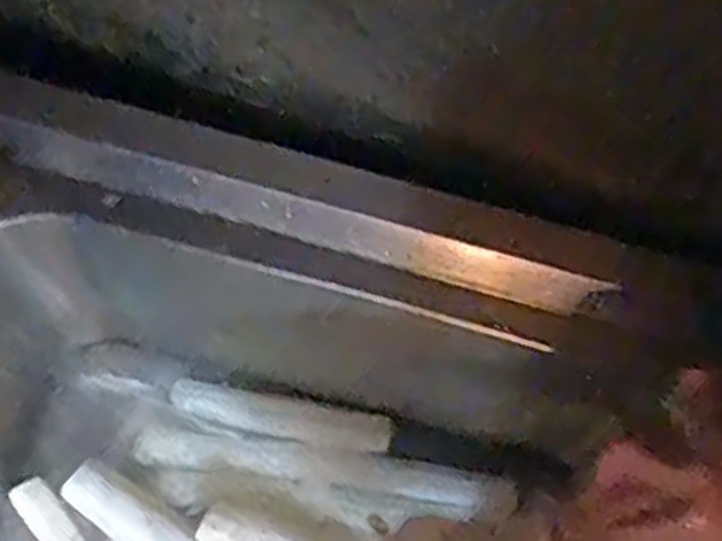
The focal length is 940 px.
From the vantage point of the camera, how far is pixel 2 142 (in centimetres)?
55.6

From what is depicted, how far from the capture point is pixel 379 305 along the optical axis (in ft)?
1.813

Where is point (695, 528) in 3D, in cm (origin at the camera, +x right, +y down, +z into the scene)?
(13.3, 10.3, 36.7)

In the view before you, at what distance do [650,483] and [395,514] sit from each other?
343 mm

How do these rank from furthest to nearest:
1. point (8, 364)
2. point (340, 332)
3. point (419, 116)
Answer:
point (8, 364)
point (340, 332)
point (419, 116)

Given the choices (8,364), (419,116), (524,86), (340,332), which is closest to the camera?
(524,86)

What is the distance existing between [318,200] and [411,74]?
9.1 cm

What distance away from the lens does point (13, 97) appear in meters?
0.554

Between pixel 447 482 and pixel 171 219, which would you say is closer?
pixel 171 219

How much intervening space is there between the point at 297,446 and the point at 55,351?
19.3 centimetres

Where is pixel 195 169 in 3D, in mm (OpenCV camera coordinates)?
(-96, -59, 554)

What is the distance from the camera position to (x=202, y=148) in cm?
55.4

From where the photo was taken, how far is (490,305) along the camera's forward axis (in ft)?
1.790

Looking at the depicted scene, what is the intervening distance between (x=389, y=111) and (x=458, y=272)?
102 mm

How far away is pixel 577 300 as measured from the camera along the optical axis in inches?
20.98

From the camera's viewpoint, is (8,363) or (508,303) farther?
(8,363)

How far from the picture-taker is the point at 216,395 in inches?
28.49

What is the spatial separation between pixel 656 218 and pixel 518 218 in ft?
0.256

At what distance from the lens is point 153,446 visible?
0.710 metres

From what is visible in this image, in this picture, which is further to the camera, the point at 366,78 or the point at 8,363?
the point at 8,363

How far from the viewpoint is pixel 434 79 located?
0.510 m

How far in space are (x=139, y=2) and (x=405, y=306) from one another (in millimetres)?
233

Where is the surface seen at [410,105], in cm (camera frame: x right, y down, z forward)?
(2.8, -9.4, 53.6)
